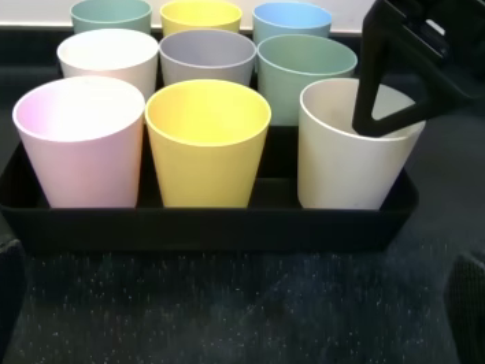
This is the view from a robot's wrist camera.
- Suppose a robot must pull the cream cup near column 352, row 163, not push it, so it ends up further off-centre in the image. Which side of the cream cup near column 352, row 163 should the gripper hold, right or left?
- Right
- Dragging the pink cup near column 78, row 141 to the left in the image: toward the centre or away from the centre?
- Away from the centre
- Packing a shelf left to right in the order shown in the photo, does the cream cup near column 352, row 163 go in after or before the pink cup near column 78, row 141?
- After
